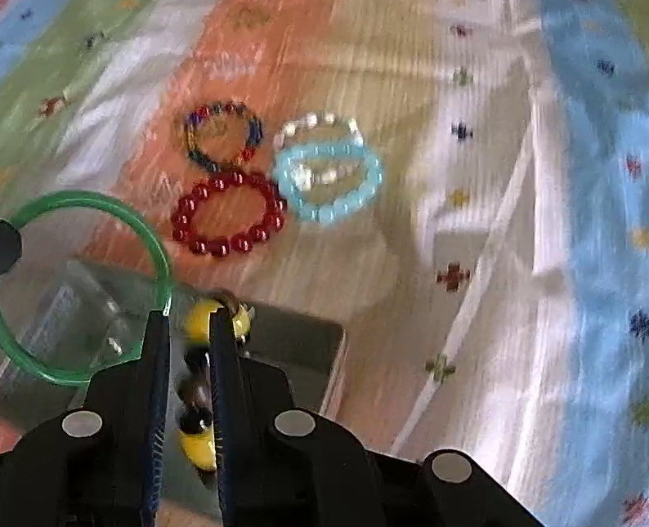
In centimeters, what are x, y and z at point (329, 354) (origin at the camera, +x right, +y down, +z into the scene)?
(0.3, 3.8, 21.3)

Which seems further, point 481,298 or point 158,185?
point 158,185

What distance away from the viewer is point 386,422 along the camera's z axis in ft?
0.802

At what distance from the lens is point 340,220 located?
312 mm

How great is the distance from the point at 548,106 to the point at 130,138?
1.053 feet

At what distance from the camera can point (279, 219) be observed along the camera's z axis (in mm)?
311

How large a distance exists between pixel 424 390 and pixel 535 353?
0.220ft

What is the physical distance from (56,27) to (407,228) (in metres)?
0.406

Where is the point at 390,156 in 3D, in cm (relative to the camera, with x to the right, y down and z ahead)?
(4.6, -7.0, 33.3)

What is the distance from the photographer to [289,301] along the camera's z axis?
0.285 m

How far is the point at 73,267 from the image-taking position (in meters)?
0.223

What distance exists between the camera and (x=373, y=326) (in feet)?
0.907

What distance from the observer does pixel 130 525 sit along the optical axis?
0.061 m

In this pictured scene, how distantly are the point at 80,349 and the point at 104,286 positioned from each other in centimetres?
4.0

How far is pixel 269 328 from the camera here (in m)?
0.223

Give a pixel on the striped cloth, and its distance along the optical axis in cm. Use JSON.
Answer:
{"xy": [608, 165], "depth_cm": 32.0}

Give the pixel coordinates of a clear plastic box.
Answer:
(297, 349)

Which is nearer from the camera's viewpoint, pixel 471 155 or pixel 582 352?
pixel 582 352

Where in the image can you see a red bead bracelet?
(230, 214)

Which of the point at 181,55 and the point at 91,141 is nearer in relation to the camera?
the point at 91,141

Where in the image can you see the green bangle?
(77, 198)
